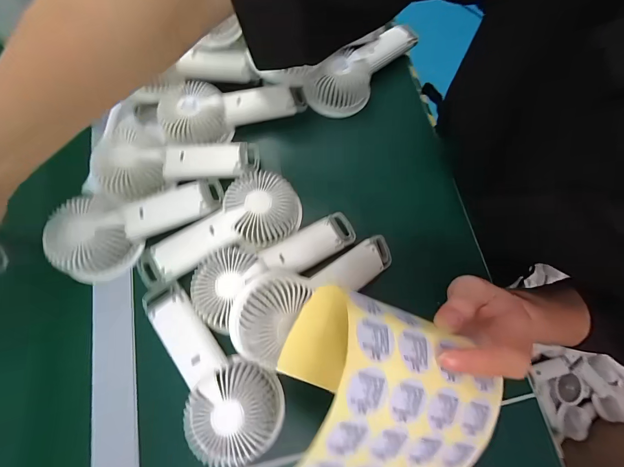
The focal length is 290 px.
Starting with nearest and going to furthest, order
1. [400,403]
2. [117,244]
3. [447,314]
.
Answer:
[400,403], [447,314], [117,244]

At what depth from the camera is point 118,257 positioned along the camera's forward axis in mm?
306

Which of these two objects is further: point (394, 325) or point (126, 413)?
point (126, 413)

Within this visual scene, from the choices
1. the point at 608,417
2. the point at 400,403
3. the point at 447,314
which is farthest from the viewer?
the point at 608,417

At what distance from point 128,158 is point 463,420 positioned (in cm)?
37.4

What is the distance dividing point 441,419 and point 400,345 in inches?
1.89

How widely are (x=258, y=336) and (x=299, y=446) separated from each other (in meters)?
0.139

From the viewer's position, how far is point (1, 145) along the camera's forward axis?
0.203 m

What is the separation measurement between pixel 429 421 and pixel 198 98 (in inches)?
15.06

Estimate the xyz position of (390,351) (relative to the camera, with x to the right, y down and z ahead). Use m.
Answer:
(0.041, 0.062, 0.151)

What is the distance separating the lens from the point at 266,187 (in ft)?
1.038

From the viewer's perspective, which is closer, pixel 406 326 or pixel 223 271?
pixel 406 326

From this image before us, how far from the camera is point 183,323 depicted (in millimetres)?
285

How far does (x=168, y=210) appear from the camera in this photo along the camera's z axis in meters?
0.322

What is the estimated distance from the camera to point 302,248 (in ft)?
1.020

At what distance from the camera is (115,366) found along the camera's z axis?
37.9 cm

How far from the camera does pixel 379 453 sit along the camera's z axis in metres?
0.153

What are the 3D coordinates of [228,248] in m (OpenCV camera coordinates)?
(-0.090, 0.016, 0.312)

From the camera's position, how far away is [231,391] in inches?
10.24

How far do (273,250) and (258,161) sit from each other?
0.121 meters

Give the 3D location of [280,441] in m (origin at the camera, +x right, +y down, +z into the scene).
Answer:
(-0.032, 0.211, 0.293)

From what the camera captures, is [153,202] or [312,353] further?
[153,202]

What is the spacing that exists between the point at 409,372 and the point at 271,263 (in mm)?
178
